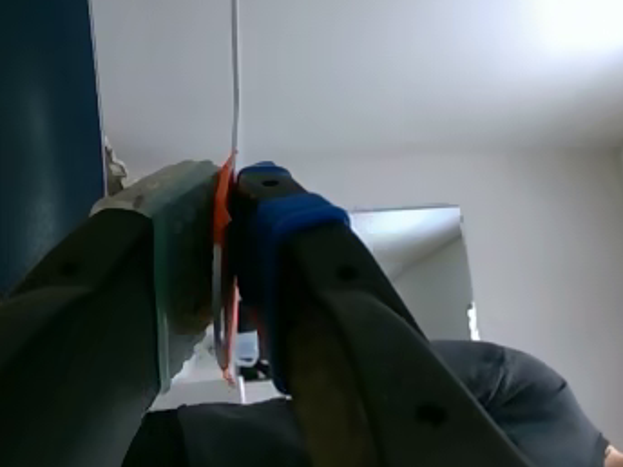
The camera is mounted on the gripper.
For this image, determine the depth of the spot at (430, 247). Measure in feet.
9.6 feet
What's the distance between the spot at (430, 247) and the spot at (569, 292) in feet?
1.8 feet
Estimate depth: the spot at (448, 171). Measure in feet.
9.0 feet
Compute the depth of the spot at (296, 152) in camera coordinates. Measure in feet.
8.6 feet
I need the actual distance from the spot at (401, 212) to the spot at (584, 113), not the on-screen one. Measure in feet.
2.4 feet
